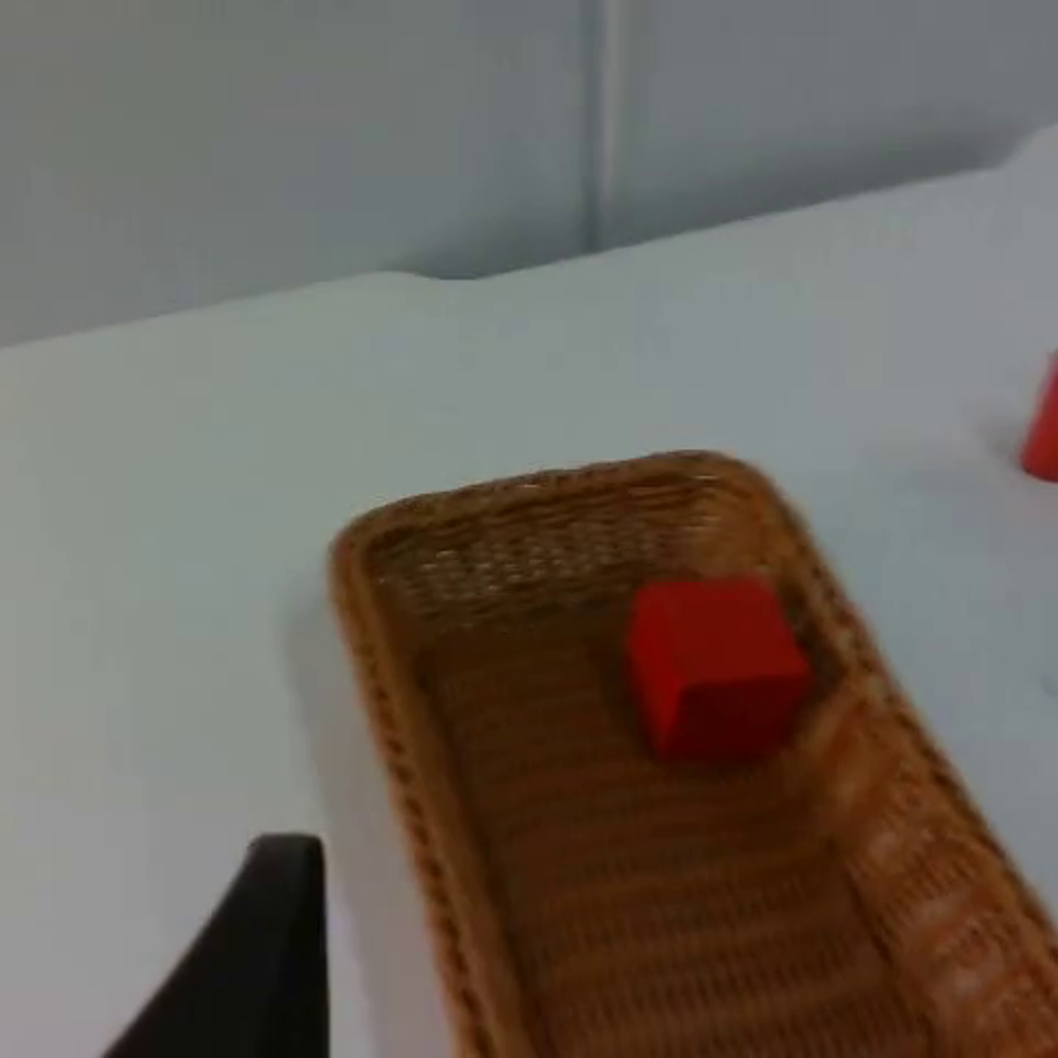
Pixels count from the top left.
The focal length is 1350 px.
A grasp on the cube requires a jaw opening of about 6.9 cm.
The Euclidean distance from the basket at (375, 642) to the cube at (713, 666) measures 12.5 cm.
